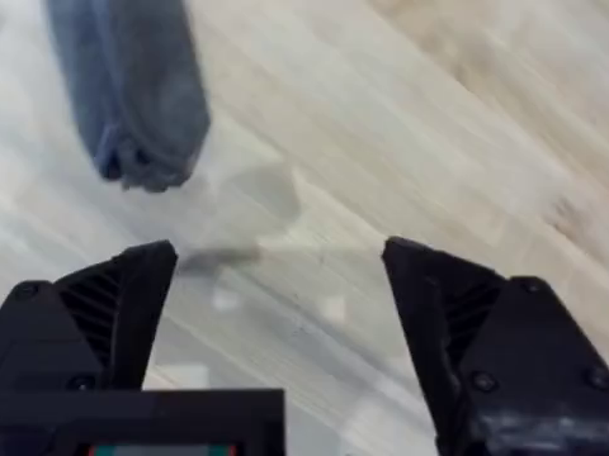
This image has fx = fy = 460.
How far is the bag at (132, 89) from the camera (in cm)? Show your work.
Real size: about 8.7 cm
Edge pixels: (72, 104), (200, 73)
Size in pixels = sqrt((200 - 72)^2 + (104 - 73)^2) = 132 px
Depth = focal length * real size / size in pixels = 460 * 8.7 / 132 = 30.3 cm
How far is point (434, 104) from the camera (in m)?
0.369
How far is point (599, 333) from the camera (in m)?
0.386
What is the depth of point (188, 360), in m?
0.341
